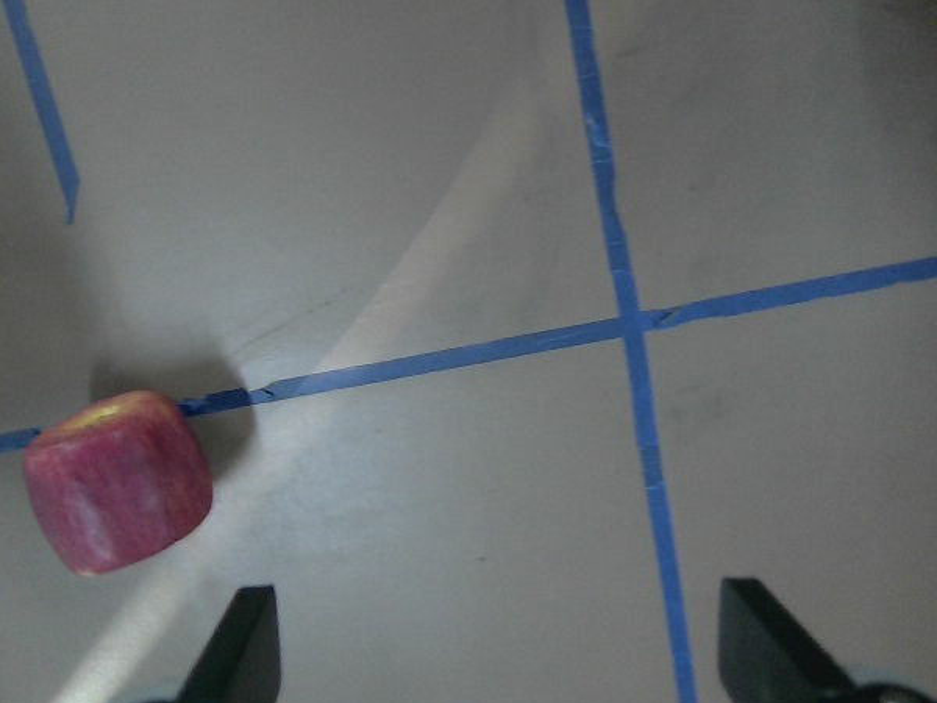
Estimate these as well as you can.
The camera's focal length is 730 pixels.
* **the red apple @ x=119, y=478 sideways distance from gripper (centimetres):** left: 14.9
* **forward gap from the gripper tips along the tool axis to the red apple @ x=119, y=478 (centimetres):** 14.6
